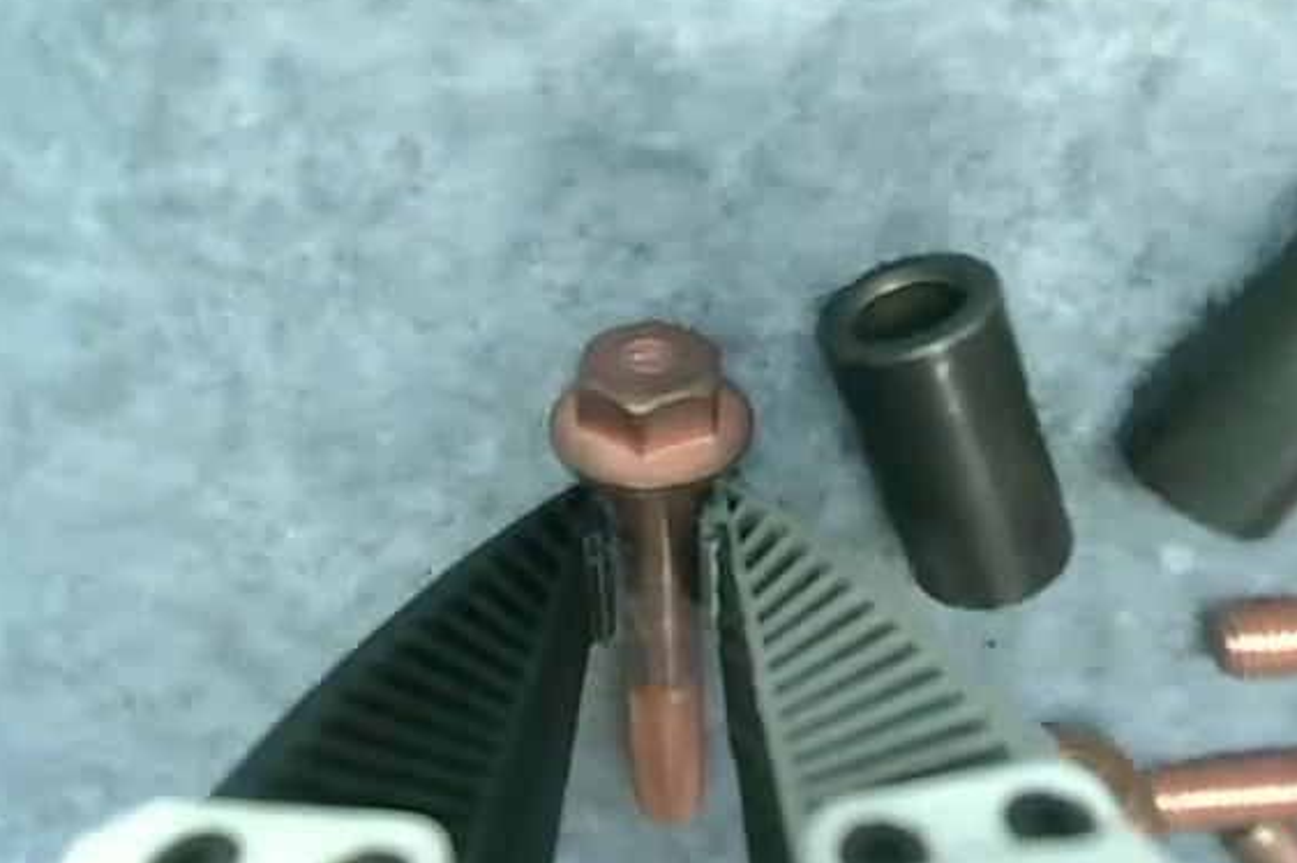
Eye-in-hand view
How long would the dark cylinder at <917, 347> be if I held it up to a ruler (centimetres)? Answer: 3.6 centimetres or so.
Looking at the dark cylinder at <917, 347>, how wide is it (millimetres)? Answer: My estimate is 16 millimetres.
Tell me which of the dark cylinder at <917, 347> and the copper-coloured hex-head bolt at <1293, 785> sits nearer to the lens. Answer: The dark cylinder is closest.
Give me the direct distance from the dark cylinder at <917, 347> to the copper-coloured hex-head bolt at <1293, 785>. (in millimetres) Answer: approx 88 millimetres
